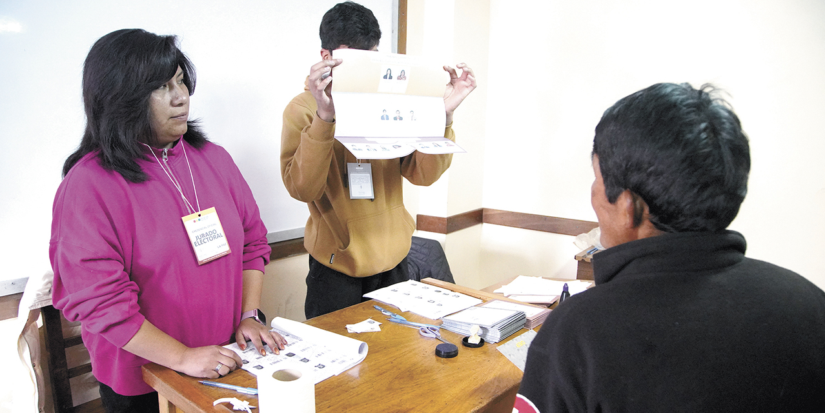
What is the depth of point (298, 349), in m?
1.376
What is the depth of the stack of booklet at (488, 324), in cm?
157.9
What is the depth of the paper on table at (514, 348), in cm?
146.5
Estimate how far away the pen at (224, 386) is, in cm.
118.2
